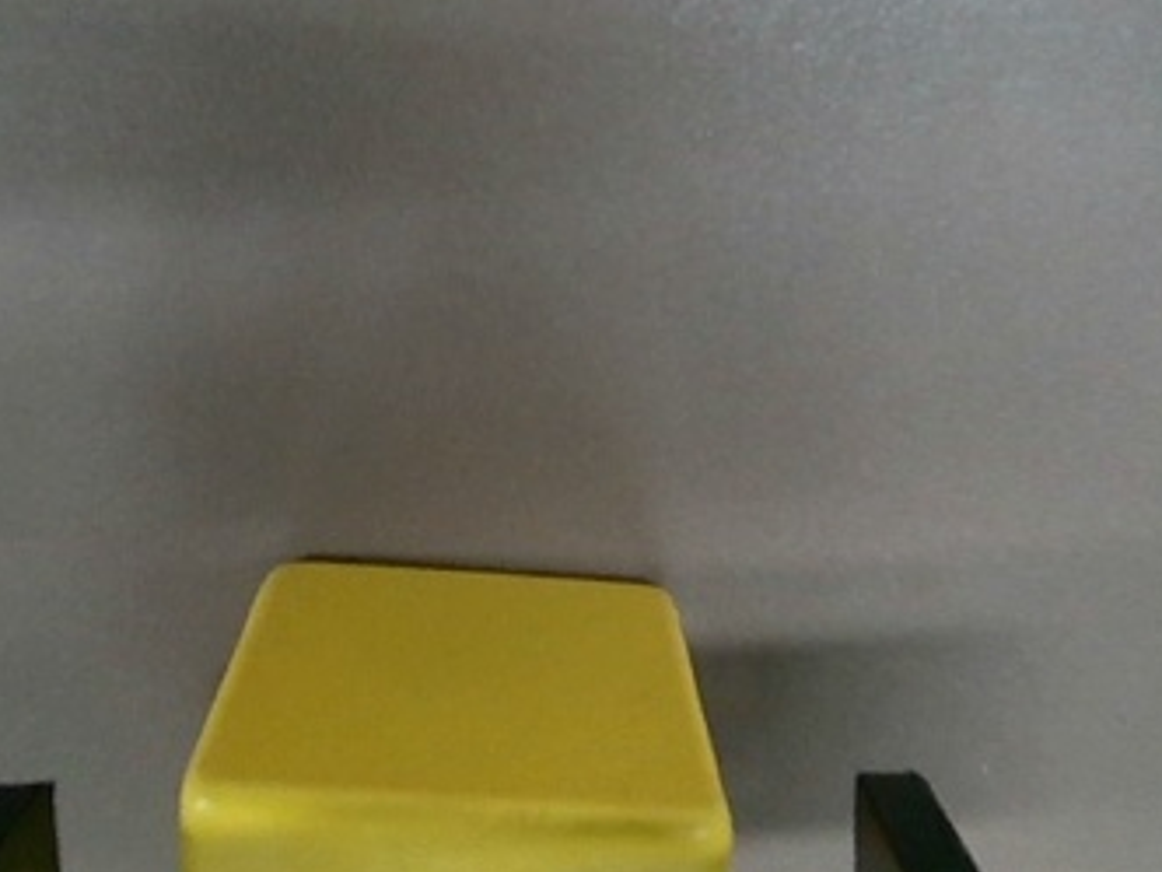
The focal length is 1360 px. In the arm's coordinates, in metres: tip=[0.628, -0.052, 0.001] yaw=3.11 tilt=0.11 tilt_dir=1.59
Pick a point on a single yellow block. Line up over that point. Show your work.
Single yellow block: pixel (453, 866)
Spot straight below the gripper: (458, 803)
Offset right in the image ≈ 0.002 m
Offset up in the image ≈ 0.021 m, after correcting for the viewing angle (in raw pixels, the point is below the landing spot)
Image right, in the arm's axes = (cos(yaw), sin(yaw)) = (cos(3.11), sin(3.11)) = (-1.000, 0.032)
Image up, in the arm's axes = (-sin(yaw), cos(yaw)) = (-0.032, -1.000)
Move = offset right * image right + offset up * image up = 0.002 * (-1.000, 0.032) + 0.021 * (-0.032, -1.000) = (-0.003, -0.021) m
Goal = tip + move = (0.628, -0.052) + (-0.003, -0.021) = (0.625, -0.073) m
Length of the move = sqrt((-0.003)^2 + (-0.021)^2) = 0.021 m
Already lined up (within 0.02 m)? 0.021 >= 0.02, so no
